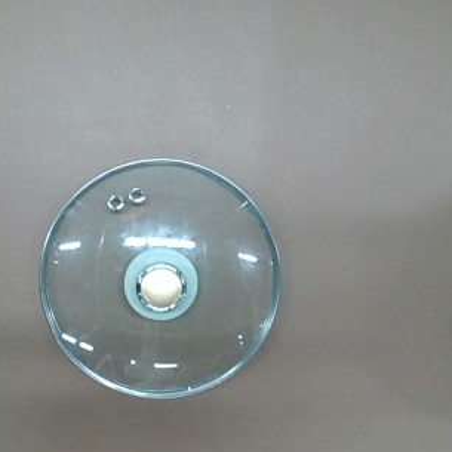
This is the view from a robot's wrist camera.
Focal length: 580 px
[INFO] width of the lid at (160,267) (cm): 24
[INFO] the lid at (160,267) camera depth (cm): 56
